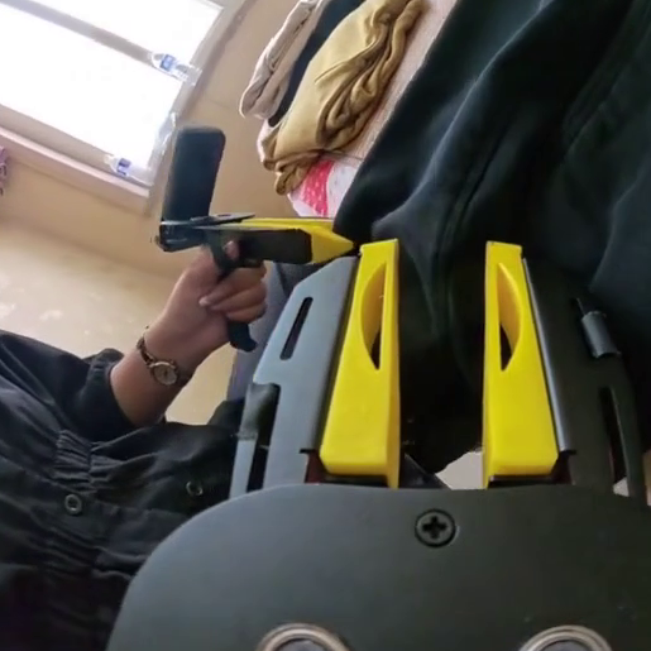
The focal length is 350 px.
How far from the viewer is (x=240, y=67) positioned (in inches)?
48.89

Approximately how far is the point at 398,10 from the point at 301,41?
32.0 centimetres

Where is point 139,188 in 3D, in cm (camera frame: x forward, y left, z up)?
(143.7, 85.5, 54.3)

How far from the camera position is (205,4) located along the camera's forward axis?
1178 millimetres

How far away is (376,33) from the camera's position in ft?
1.16

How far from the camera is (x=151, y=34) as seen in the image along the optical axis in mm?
1203

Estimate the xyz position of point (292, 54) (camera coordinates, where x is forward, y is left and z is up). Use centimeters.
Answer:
(59.8, 10.4, 53.2)

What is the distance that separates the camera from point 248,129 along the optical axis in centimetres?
139.3

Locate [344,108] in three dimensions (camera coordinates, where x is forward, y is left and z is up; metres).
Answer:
(0.369, -0.010, 0.251)

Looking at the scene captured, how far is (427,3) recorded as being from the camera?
34.2 cm

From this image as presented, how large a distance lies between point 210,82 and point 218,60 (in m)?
0.10

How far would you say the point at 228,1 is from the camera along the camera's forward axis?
3.727ft

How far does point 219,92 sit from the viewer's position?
1287 mm

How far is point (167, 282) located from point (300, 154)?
4.557ft

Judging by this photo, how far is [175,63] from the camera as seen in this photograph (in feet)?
3.98
